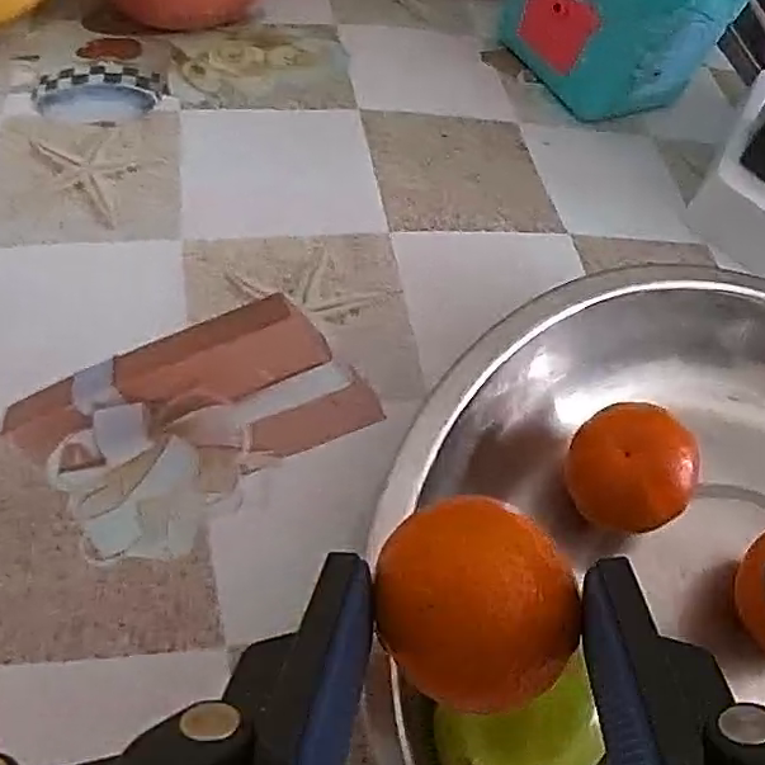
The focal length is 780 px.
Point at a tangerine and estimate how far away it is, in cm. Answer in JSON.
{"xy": [478, 601], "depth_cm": 11.1}
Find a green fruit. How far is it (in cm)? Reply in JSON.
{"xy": [534, 751], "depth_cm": 14.9}
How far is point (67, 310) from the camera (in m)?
0.20
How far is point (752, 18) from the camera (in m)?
0.40
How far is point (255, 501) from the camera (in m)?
0.19
